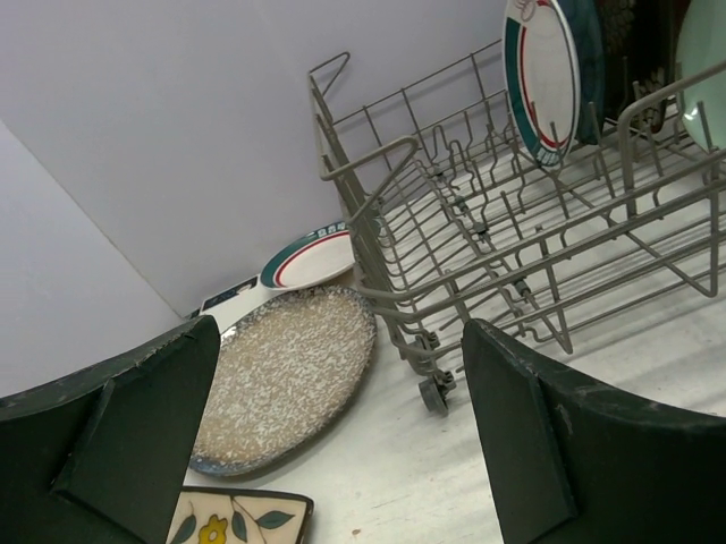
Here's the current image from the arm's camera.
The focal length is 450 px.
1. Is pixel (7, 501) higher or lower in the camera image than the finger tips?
lower
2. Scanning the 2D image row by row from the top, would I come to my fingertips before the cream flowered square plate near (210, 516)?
yes
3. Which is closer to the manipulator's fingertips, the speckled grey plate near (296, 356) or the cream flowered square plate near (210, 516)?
the cream flowered square plate
